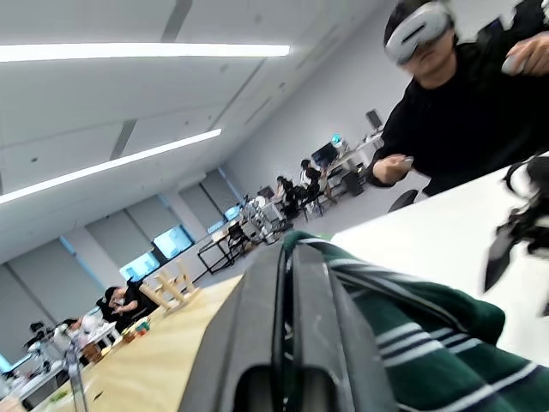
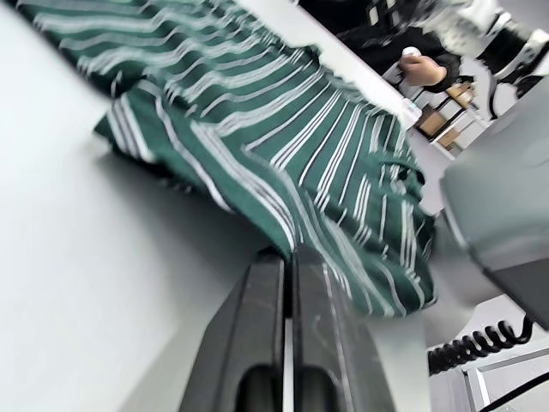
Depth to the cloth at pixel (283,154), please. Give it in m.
0.191 m, roughly.
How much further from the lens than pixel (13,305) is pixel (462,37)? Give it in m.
That's about 0.282 m.
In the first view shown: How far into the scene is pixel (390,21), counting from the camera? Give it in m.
0.770 m from the camera.
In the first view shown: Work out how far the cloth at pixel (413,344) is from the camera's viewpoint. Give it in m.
Its depth is about 0.081 m.
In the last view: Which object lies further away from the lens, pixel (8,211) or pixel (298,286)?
Pixel (8,211).
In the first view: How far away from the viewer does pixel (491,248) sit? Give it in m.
Roughly 0.234 m from the viewpoint.
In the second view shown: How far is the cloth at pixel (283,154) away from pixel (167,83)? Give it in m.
0.085 m or so.
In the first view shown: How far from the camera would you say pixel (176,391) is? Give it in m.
Looks like 0.553 m.
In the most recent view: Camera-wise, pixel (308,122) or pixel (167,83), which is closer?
Looks like pixel (167,83).
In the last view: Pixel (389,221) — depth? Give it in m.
About 0.209 m.
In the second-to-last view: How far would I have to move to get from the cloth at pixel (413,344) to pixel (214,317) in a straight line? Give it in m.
Just about 0.062 m.
